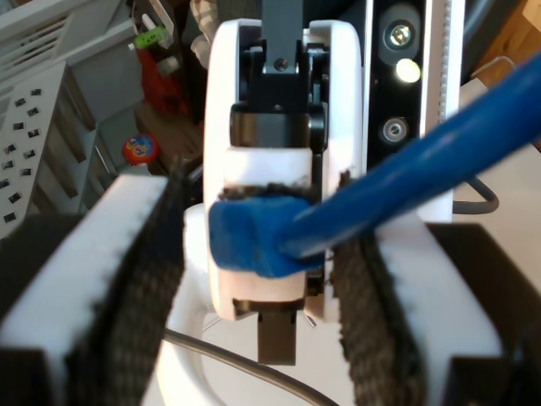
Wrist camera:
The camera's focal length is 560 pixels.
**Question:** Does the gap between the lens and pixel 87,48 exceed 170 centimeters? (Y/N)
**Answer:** Y.

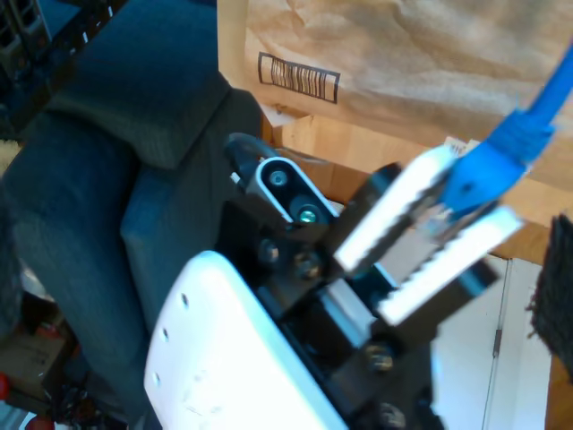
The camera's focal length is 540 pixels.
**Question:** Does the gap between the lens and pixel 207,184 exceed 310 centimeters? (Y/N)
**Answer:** N.

